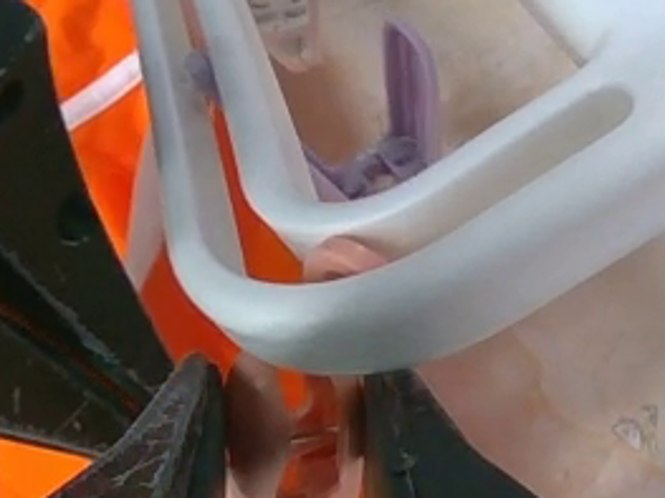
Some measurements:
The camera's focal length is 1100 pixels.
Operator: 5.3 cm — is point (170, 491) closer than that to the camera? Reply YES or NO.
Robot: NO
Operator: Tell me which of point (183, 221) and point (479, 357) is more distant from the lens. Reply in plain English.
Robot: Point (479, 357) is more distant.
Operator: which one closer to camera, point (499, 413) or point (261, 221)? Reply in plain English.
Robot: Looks like point (261, 221).
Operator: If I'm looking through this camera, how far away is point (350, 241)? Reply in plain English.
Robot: Point (350, 241) sits about 12.5 cm away.
